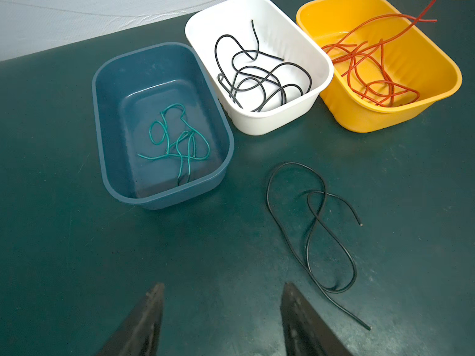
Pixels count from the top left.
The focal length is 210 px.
### How far sideways must you move the gripper to be aligned with the white bin at (284,41)? I need it in inches.
5 to the right

### Along the gripper's axis, how far is the blue bin at (157,76) ahead of the jaws? I need it in inches.
14

### Report the distance the white bin at (284,41) lies ahead of the fingertips along the gripper's heading. I need it in inches.
14

### Which way must you shift to be aligned with the yellow bin at (418,66): left or right?
right

